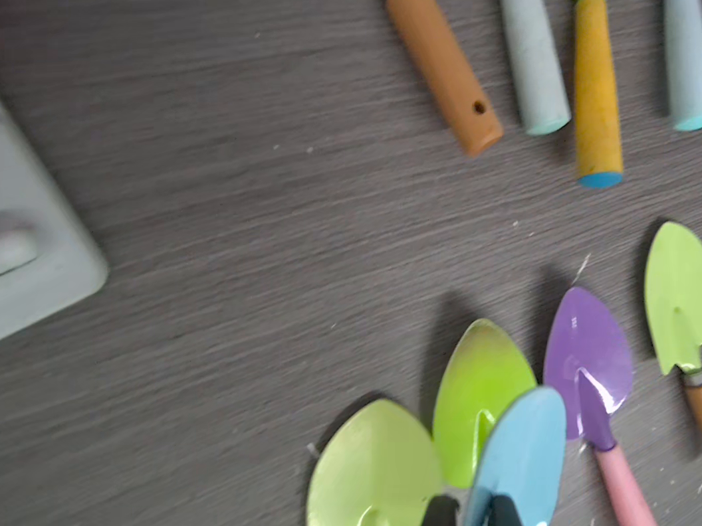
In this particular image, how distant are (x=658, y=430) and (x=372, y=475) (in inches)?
8.40

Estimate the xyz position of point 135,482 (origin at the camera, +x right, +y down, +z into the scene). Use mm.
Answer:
(-92, 93, 229)

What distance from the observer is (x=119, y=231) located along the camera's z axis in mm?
220

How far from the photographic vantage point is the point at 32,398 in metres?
0.221

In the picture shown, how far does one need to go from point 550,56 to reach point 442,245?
11.1 cm

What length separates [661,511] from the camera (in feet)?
0.943

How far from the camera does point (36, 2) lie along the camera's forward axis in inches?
8.28

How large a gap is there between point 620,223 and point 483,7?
0.151 meters

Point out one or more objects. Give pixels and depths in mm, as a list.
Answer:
- blue shovel (525, 442): 98 mm

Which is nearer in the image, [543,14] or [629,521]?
[543,14]

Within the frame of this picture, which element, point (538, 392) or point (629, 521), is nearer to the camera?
point (538, 392)

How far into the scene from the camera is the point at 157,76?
21.8 cm

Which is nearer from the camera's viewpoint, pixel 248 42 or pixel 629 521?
pixel 248 42

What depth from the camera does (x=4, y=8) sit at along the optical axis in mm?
209

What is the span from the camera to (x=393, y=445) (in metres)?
0.243

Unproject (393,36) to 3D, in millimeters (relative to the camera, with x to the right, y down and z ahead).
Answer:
(24, -108, 230)

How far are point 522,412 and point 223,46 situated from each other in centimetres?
19.7

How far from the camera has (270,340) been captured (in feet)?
0.765
